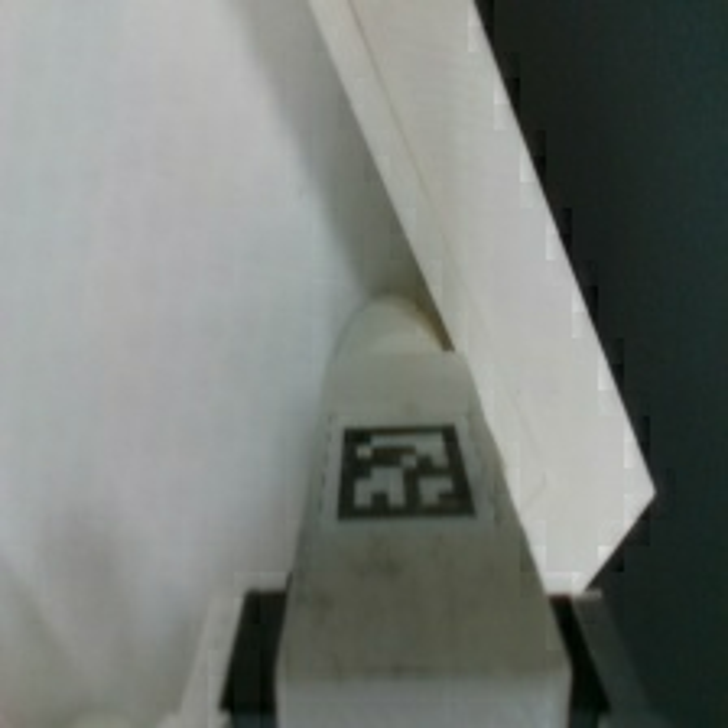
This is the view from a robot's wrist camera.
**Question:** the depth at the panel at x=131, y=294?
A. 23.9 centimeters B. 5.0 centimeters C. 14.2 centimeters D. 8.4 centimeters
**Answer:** C

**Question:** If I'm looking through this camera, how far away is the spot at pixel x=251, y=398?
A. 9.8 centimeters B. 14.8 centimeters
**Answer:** B

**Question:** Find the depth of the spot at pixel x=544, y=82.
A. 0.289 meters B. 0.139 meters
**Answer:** B

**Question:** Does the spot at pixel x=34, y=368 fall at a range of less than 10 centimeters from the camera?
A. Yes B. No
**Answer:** B

